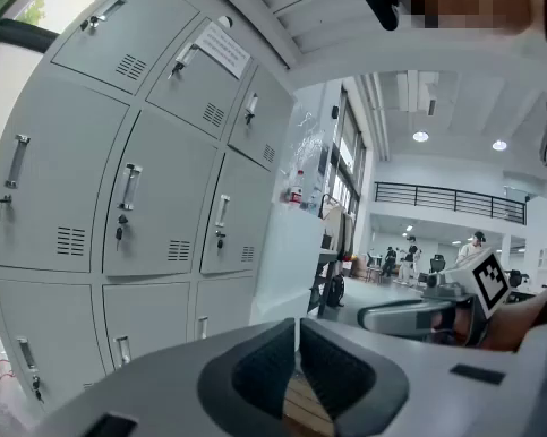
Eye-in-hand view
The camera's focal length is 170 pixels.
<question>Where in the image do you see any lockers, and how far from the camera (in m)? (Use "skip" if it's out of view.)</question>
<answer>[146, 215], 0.403 m</answer>
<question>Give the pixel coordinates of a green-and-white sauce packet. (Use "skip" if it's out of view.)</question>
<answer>skip</answer>
